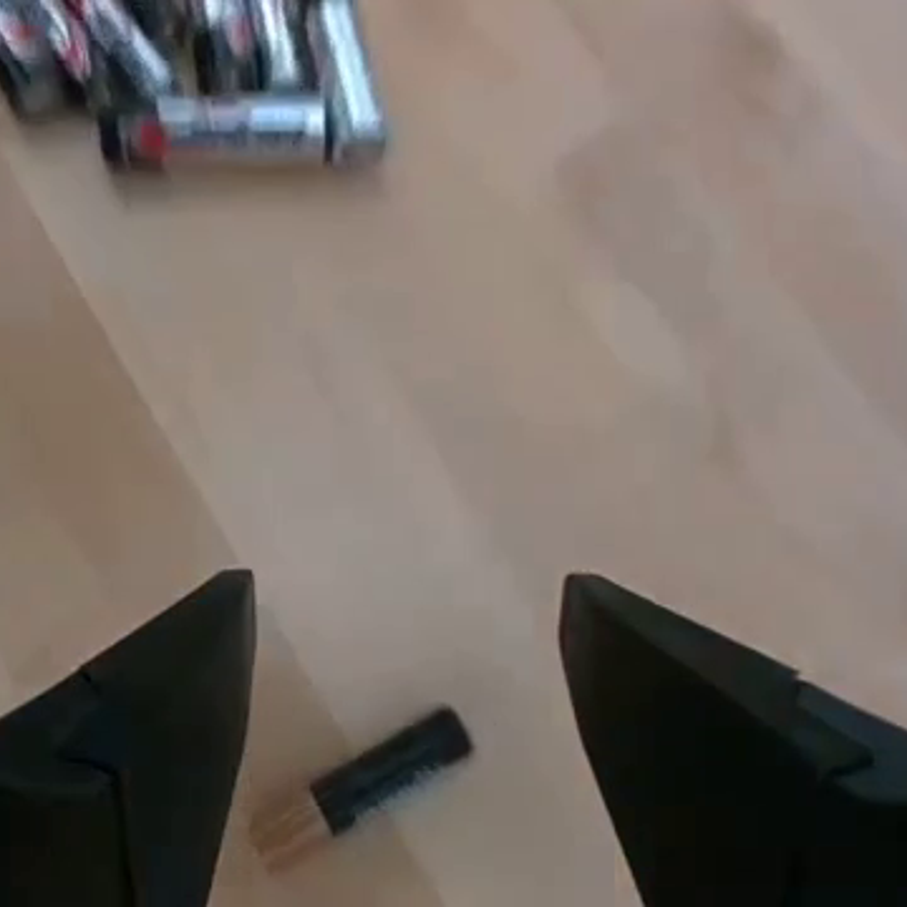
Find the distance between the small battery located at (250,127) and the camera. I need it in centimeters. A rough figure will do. The estimated depth of the small battery located at (250,127) from the camera is 17 centimeters.
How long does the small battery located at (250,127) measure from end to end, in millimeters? Lengthwise, the small battery located at (250,127) comes in at around 47 millimeters.
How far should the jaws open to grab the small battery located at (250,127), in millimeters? The real-world width of the small battery located at (250,127) is close to 13 millimeters.
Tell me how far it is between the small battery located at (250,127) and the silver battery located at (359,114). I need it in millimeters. The actual distance between the small battery located at (250,127) and the silver battery located at (359,114) is close to 23 millimeters.
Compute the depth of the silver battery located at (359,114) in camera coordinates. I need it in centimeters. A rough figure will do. In camera coordinates, the silver battery located at (359,114) has a depth of 17 centimeters.
